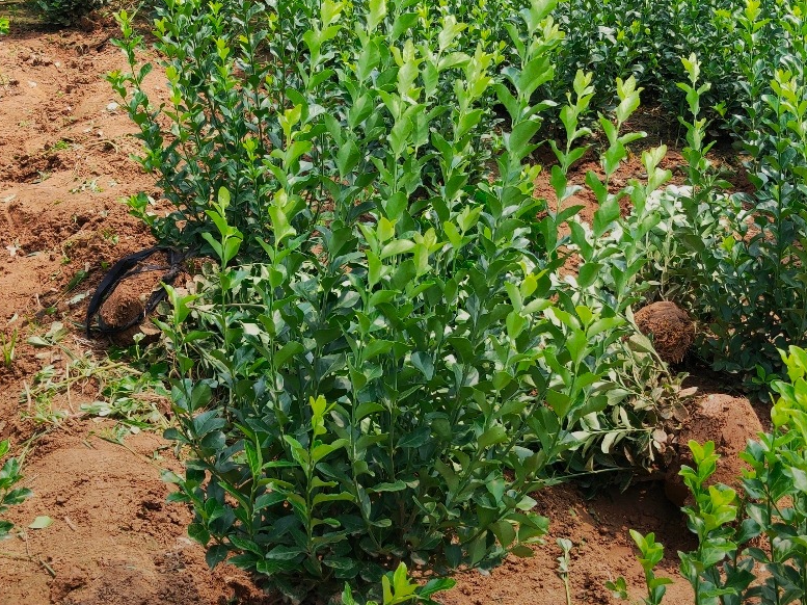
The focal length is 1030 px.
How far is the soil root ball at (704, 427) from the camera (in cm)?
296.9
